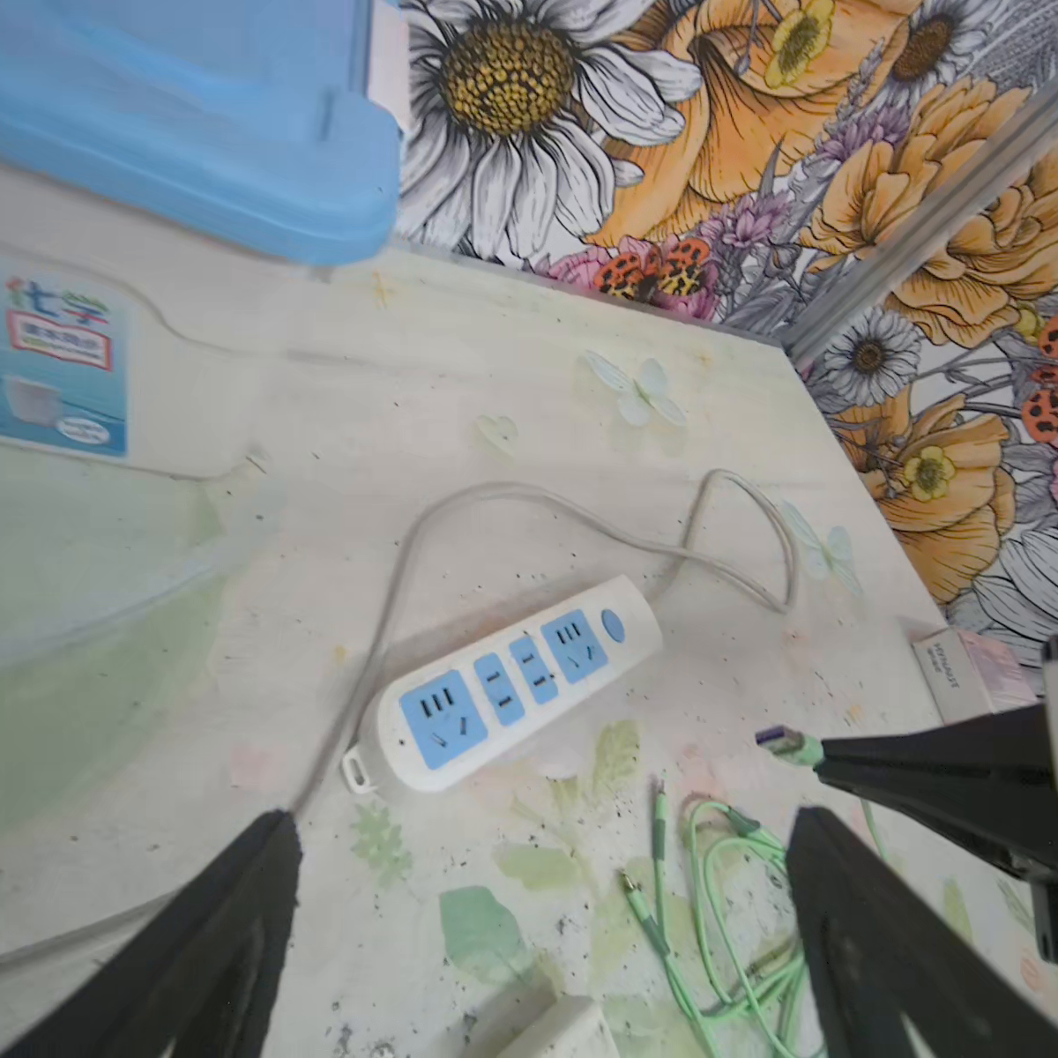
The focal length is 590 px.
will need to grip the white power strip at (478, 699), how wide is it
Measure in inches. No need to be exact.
I'd estimate 2 inches.
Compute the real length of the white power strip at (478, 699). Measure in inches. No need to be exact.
Approximately 8 inches.
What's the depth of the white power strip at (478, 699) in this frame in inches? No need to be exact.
Estimated at 11 inches.
